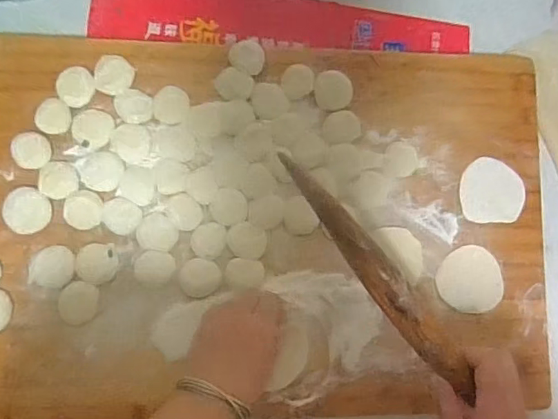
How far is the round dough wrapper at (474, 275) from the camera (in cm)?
50.6
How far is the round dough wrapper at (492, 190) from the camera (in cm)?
52.0
